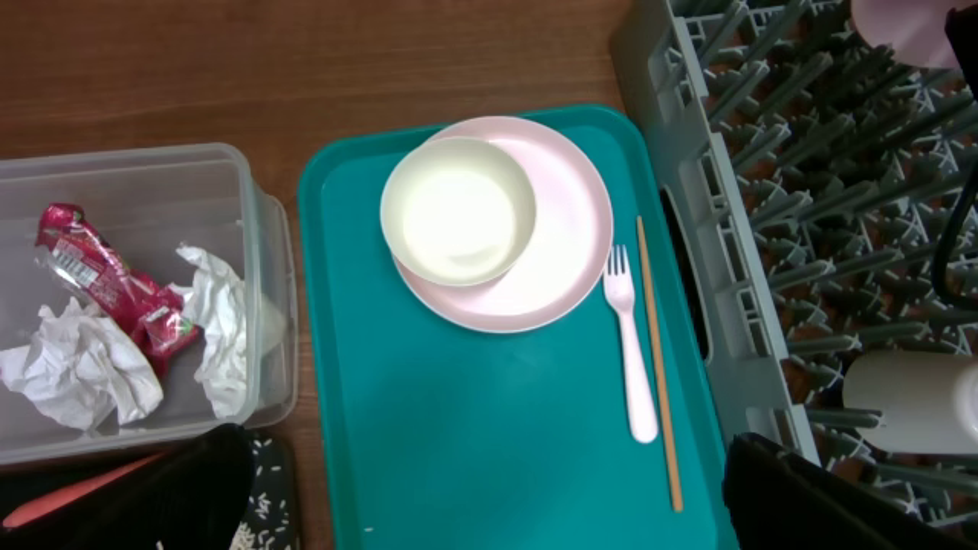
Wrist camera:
Input: Does the wooden stick at pixel (x=657, y=367) need to move down or up in the image so that it reaches the plate at pixel (x=558, y=262)?
Output: up
Input: To land on the red wrapper at pixel (x=106, y=283), should the teal tray at pixel (x=457, y=443) move up or down on screen?
Output: up
Input: Do the gripper's fingertips sit within 6 in of the fork at pixel (x=630, y=344), measured in a straight line?
Output: No
